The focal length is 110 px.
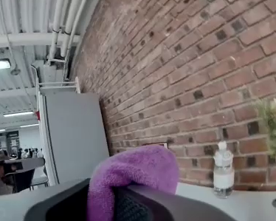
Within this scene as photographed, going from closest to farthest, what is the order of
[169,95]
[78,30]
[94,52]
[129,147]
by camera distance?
1. [169,95]
2. [129,147]
3. [94,52]
4. [78,30]

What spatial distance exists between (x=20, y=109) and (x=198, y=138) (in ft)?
16.16

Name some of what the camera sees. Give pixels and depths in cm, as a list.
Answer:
- cloth (123, 178): 7.7 cm

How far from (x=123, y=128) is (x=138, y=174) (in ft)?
2.74

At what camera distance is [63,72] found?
1.85 meters

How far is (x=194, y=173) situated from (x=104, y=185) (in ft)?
1.91

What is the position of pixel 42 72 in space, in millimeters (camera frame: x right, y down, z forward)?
(-1854, -847, 1683)

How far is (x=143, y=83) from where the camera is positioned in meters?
0.72

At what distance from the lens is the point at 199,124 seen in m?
0.50

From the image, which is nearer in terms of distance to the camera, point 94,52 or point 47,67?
point 94,52

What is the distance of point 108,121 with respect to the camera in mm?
1060

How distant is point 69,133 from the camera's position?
2.493ft

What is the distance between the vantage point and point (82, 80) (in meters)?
1.50

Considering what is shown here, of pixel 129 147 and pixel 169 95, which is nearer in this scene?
pixel 169 95

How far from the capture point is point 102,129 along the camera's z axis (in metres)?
0.97

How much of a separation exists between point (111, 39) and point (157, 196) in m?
1.10

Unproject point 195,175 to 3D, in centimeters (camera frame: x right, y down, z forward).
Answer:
(29.7, 29.7, 49.3)

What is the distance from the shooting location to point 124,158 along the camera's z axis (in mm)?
92
